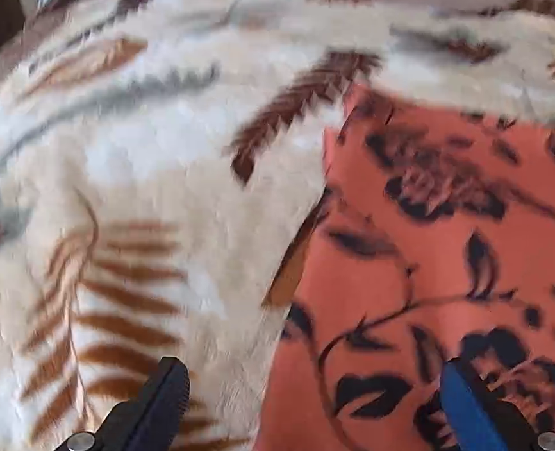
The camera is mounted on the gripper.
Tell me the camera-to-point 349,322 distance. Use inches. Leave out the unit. 5.7
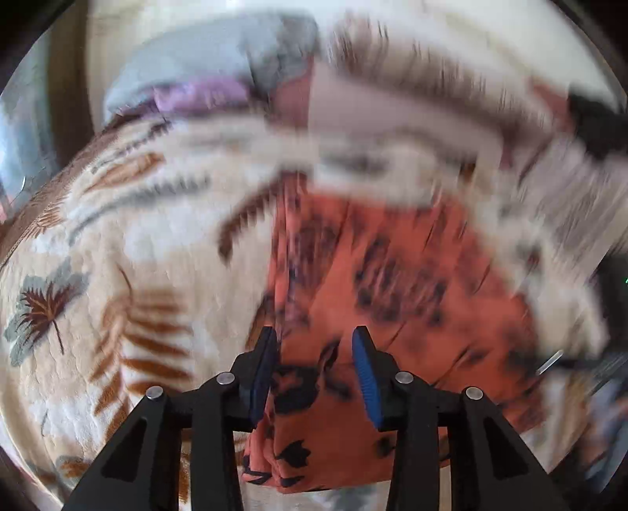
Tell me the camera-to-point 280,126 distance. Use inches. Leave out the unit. 19.6
